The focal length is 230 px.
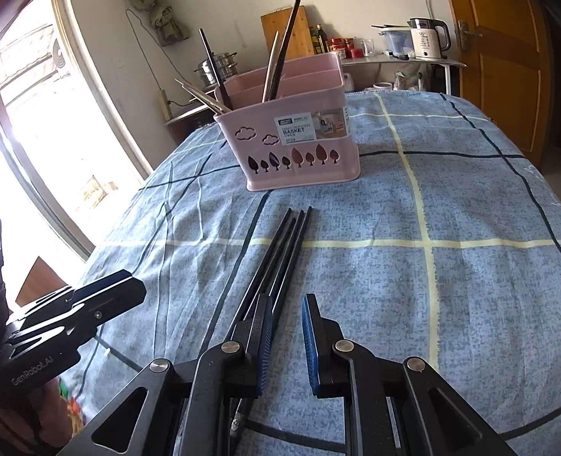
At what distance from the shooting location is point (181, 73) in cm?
142.0

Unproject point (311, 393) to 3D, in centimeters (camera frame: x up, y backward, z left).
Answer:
(-10.6, -12.2, -2.0)

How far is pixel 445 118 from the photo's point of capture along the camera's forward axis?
1.025 feet

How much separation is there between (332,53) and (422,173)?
0.184 meters

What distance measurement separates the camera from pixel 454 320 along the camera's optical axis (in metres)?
0.118

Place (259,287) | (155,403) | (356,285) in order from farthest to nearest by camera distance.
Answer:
(259,287) > (356,285) > (155,403)

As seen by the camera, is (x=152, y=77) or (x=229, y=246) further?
(x=152, y=77)

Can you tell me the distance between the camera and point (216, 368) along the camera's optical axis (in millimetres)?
63

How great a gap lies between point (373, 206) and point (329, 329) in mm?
158

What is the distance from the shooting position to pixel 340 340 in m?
0.079

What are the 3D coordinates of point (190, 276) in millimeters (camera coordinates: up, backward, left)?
(-49, -228, 94)

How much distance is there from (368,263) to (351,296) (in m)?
0.031

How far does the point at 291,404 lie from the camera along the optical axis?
11.9cm

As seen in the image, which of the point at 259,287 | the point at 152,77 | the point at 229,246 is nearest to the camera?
the point at 259,287

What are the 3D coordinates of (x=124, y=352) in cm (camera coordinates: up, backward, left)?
(-12.7, -17.9, 16.6)

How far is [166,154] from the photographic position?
1.456 metres

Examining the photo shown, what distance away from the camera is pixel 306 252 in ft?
0.674

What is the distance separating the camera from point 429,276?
148 millimetres

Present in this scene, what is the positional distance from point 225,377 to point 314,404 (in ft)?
0.302

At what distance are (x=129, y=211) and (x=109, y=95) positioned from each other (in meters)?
1.187

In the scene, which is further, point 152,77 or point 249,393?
point 152,77

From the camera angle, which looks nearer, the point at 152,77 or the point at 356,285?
the point at 356,285

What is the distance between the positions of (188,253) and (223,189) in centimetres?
11.5
